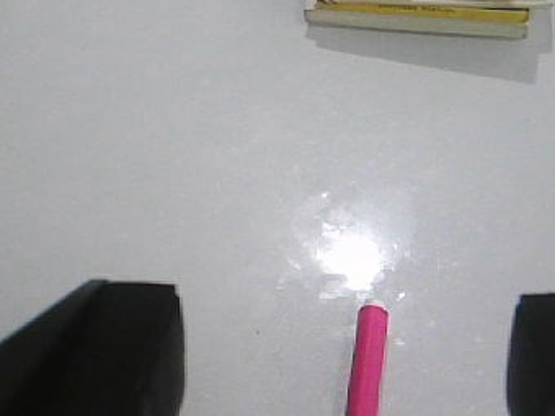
Of the spot at (263, 300) and the spot at (518, 402), the one in front from the camera's view is the spot at (518, 402).
In the comparison between the spot at (288, 93) and the spot at (126, 376), the closer to the camera is the spot at (126, 376).
In this image, the depth of the spot at (226, 408) is roughly 41.3 centimeters.
The camera is separated from the spot at (283, 260) by 45.5 centimeters.
